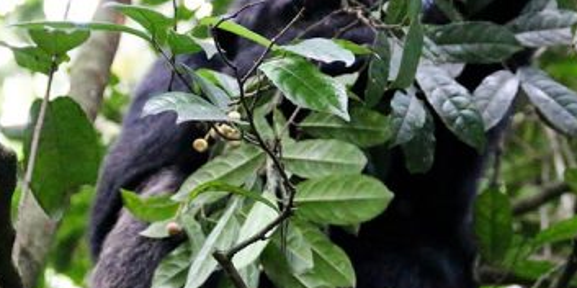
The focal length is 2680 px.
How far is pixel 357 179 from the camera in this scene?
5311 mm

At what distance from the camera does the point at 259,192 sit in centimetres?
540

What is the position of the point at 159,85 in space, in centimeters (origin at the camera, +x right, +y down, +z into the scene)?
(-39, -17, 802)

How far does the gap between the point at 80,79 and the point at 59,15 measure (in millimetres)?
1739

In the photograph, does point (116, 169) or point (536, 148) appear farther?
point (536, 148)

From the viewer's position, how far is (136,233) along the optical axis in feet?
23.4

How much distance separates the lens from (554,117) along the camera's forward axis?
617 cm

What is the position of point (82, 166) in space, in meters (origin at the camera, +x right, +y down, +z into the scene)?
(-0.48, 0.05, 6.24)

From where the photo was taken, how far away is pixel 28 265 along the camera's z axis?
8.13 metres

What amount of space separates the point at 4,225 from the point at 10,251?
148 mm

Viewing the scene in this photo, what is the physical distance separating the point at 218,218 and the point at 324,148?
331 millimetres

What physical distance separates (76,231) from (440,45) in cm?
419

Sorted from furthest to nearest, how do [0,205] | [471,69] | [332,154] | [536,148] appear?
[536,148] → [471,69] → [332,154] → [0,205]

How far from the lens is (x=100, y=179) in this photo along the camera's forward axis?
27.0ft

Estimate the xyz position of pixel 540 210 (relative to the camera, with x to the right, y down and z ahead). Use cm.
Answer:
(100, 26, 1062)

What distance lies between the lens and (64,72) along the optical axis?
909 cm

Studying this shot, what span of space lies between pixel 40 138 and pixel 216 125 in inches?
22.7

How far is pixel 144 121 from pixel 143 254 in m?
1.05

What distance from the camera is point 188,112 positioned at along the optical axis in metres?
4.82

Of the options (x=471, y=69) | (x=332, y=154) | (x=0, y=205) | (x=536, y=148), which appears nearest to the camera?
(x=0, y=205)

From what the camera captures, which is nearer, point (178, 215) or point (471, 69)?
point (178, 215)

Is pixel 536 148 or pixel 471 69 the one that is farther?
pixel 536 148

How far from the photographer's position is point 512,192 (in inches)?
445
